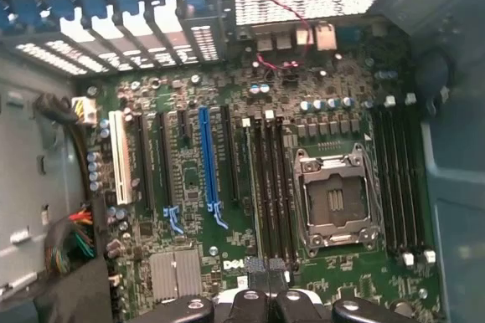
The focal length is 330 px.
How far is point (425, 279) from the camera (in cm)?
31.7
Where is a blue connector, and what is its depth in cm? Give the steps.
Pixel: (212, 194)
Edge pixels: (199, 108), (218, 224)
Size in pixels = sqrt((218 - 199)**2 + (224 - 108)**2) = 118 px
Real size ~ 10.9 cm
Depth = focal length * real size / size in pixels = 330 * 10.9 / 118 = 30.5 cm
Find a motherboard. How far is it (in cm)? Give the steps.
Pixel: (238, 162)
Edge pixels: (107, 211), (423, 172)
Size in pixels = sqrt((423 - 107)**2 + (211 - 172)**2) = 318 px
Real size ~ 30.4 cm
Depth = focal length * real size / size in pixels = 330 * 30.4 / 318 = 31.5 cm
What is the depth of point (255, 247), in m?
0.31
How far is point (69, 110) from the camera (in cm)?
27.9
